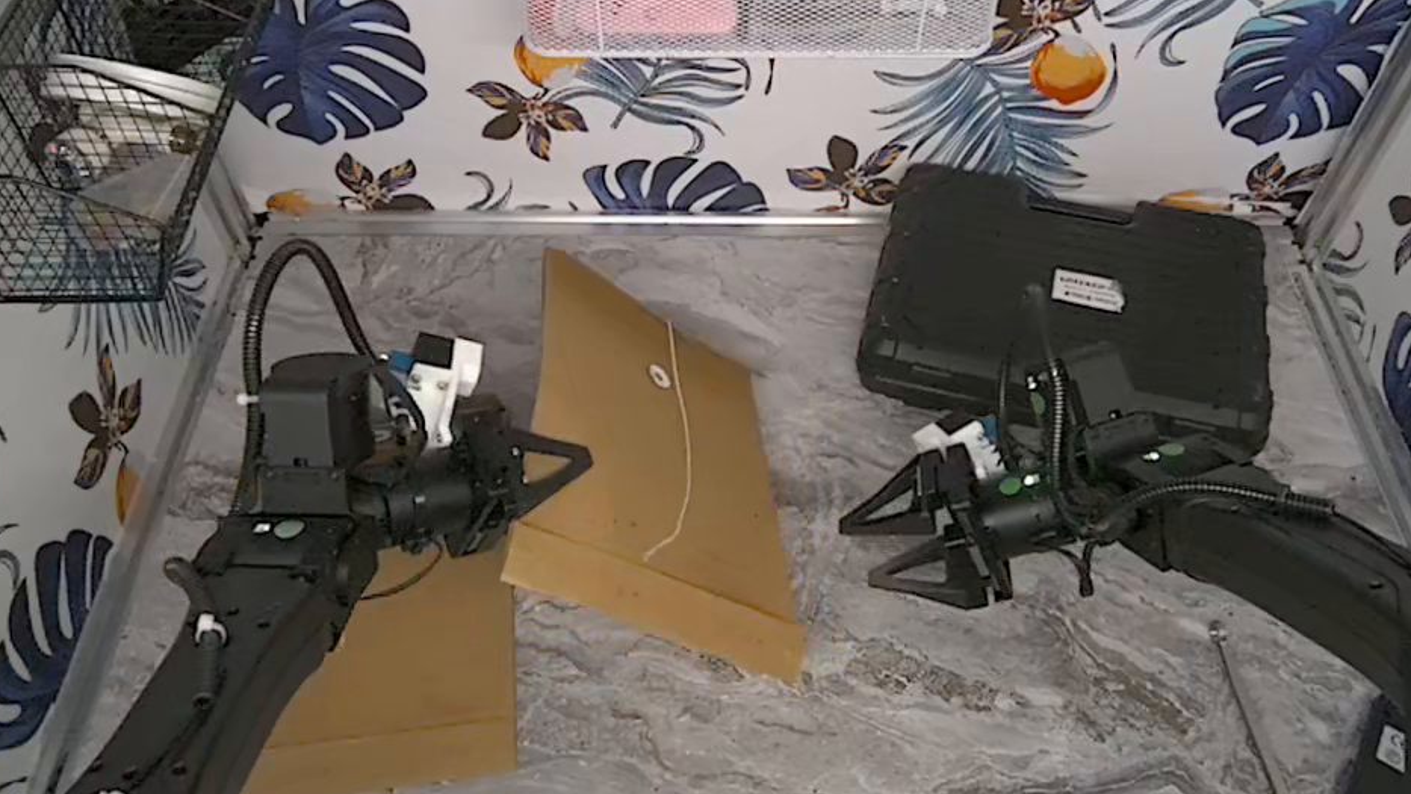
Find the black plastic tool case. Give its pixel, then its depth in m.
(1150, 313), 1.068 m
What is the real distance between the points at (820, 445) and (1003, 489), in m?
0.303
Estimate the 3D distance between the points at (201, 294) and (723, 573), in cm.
66.4
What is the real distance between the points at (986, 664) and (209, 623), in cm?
62.2
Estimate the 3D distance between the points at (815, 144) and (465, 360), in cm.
55.6
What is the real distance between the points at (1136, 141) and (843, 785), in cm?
74.4
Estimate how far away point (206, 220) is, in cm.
122.5
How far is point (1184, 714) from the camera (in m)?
0.898
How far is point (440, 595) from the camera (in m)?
0.720
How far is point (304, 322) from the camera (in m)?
1.180
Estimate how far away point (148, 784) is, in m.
0.461
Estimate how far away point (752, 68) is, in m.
1.132
